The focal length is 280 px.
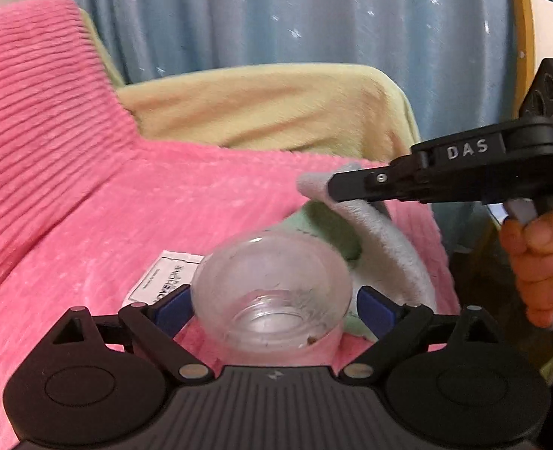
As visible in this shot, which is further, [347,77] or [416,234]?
[347,77]

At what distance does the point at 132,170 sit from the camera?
21.01 inches

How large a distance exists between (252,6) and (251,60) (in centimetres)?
15.9

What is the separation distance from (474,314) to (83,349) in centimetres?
12.3

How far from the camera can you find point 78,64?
437 millimetres

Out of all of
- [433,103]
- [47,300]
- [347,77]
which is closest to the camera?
[47,300]

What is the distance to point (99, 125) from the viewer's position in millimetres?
509

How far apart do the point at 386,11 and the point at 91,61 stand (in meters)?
0.73

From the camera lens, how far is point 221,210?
396mm

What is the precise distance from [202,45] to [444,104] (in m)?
0.68

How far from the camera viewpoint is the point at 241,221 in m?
0.37

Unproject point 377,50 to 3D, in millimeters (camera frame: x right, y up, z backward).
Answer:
(254, 441, -572)

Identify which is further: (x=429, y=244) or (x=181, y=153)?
(x=181, y=153)

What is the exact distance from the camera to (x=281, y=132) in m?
0.58

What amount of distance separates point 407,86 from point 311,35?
28.0cm

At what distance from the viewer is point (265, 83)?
54.0 centimetres

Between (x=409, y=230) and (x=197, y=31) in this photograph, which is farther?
(x=197, y=31)

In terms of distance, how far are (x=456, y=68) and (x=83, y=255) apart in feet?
2.93

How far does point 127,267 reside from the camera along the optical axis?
30.5cm

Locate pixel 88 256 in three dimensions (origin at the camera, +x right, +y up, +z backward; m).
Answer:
(-0.259, -0.044, -0.320)

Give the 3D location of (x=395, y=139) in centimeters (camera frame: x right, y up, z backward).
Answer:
(25.5, 18.2, -53.9)

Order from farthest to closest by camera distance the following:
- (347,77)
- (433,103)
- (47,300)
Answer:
(433,103) → (347,77) → (47,300)

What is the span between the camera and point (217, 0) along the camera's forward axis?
56.4 centimetres
